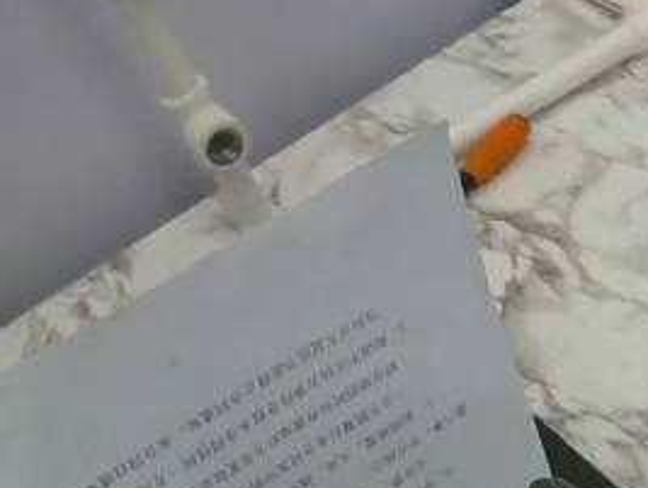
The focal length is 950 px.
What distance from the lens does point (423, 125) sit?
0.85m

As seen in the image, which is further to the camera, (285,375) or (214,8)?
(214,8)

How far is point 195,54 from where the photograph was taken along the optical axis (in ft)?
2.85

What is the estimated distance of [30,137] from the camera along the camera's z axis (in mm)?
838

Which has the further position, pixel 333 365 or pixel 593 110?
pixel 593 110

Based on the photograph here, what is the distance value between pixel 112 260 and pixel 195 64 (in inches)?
7.51

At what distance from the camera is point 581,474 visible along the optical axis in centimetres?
55.2

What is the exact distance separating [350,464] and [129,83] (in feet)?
2.16

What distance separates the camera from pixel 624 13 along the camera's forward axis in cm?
84.2

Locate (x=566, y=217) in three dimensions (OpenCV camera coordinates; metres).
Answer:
(0.176, -0.018, 0.710)

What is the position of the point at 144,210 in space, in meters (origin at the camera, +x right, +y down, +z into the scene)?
(-0.173, -0.031, 0.920)

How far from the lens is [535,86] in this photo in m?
0.79

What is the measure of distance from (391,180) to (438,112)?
0.63 metres

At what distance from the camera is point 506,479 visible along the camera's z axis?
27.5cm

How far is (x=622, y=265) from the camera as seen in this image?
65.8cm

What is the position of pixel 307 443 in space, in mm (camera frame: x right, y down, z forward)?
(-5, 52, 247)

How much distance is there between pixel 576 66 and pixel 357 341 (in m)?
0.60

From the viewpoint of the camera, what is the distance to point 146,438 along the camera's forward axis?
0.23 metres

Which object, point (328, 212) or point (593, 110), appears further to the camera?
point (593, 110)

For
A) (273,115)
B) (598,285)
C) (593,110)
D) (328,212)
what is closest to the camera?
(328,212)

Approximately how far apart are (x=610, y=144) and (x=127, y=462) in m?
0.60

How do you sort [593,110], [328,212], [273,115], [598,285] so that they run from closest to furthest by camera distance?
[328,212], [598,285], [593,110], [273,115]

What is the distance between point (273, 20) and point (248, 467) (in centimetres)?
69.4
